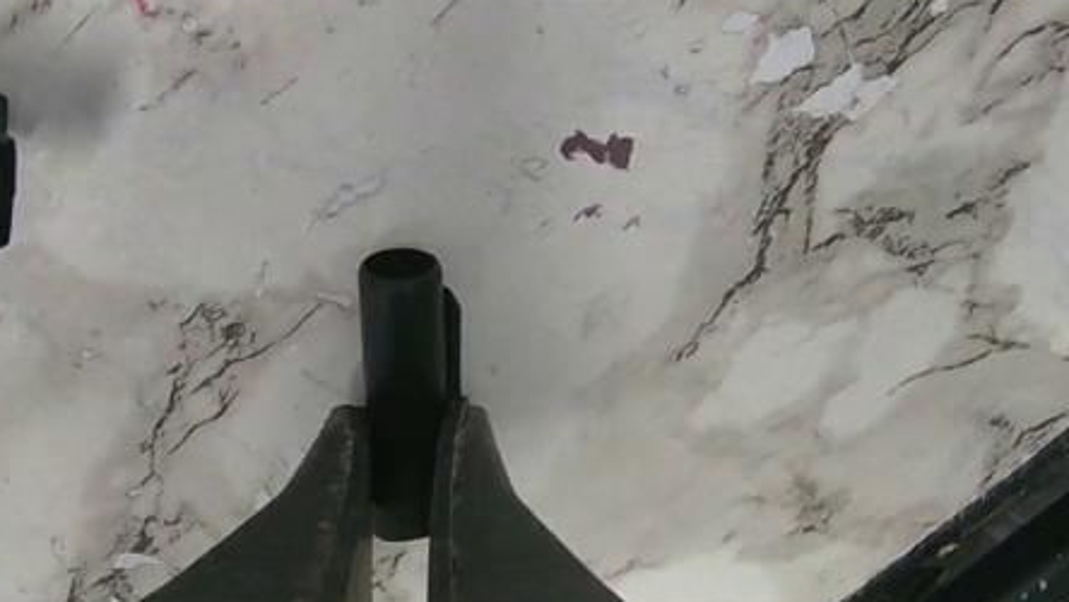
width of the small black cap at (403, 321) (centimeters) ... 1.2
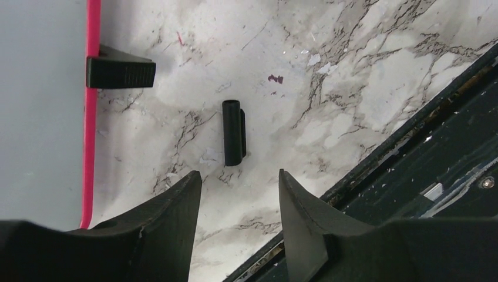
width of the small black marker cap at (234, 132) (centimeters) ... 1.5
